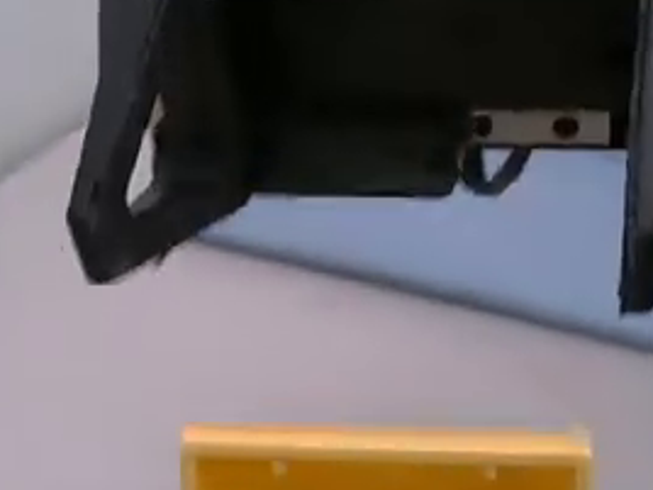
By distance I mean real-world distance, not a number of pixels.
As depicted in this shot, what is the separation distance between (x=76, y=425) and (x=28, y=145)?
1.184 feet

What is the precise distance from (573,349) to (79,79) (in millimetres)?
495

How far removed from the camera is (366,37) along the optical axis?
0.704ft

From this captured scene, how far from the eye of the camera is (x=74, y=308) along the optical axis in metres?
0.582

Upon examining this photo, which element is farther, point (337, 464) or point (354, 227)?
point (354, 227)

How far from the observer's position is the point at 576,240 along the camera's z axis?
673 millimetres

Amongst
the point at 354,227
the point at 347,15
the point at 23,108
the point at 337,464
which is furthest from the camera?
the point at 23,108

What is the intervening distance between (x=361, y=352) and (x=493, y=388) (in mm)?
80

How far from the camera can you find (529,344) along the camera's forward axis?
0.572m

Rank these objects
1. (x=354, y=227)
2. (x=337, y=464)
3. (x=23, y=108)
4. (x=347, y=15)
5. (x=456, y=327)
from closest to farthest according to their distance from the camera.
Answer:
(x=337, y=464) < (x=347, y=15) < (x=456, y=327) < (x=354, y=227) < (x=23, y=108)

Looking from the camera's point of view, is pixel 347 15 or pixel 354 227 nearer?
pixel 347 15

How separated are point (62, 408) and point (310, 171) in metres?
0.323

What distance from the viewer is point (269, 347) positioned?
1.822 feet

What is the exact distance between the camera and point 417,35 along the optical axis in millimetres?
211

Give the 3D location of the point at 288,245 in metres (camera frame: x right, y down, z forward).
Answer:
(-0.025, 0.001, 0.652)

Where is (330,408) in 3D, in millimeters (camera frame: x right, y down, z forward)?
(2, 88, 510)

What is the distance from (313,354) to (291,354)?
1.3cm

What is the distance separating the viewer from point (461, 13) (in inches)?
8.05

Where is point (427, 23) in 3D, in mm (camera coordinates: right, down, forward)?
(22, -48, 208)

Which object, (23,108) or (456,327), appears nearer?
(456,327)

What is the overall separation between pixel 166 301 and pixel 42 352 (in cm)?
8.5

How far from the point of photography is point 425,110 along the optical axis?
0.712ft

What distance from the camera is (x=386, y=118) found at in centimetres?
22.0
